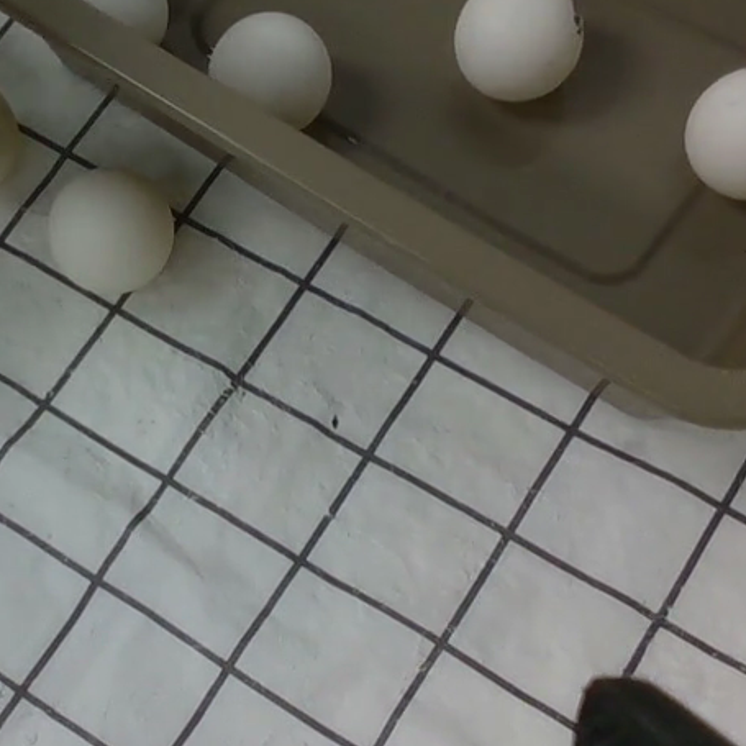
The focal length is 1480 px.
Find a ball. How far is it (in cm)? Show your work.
Position in the image: (515, 28)
Edge pixels: (460, 64), (576, 10)
Size in the image = √((576 − 460)² + (64 − 10)²) = 128 px
Actual size ≈ 3.9 cm
Distance from the camera = focal length × actual size / size in the image = 1480 × 3.9 / 128 = 45.1 cm
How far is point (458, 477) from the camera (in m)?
0.447
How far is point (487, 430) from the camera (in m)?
0.452
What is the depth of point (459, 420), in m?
0.454
